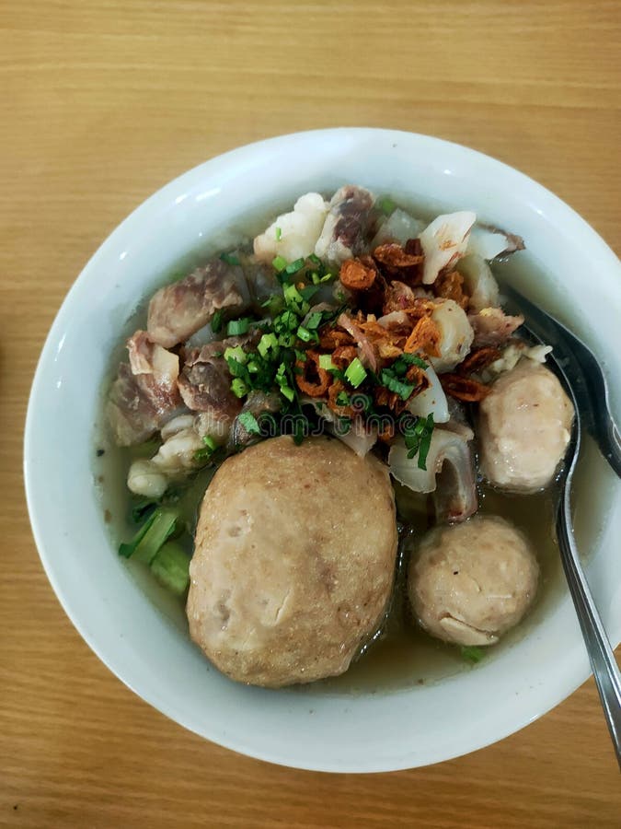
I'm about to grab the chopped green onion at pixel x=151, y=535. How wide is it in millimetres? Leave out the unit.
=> 7
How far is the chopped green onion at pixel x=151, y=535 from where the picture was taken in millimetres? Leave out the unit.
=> 212
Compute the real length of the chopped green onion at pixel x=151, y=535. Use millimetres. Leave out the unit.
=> 18
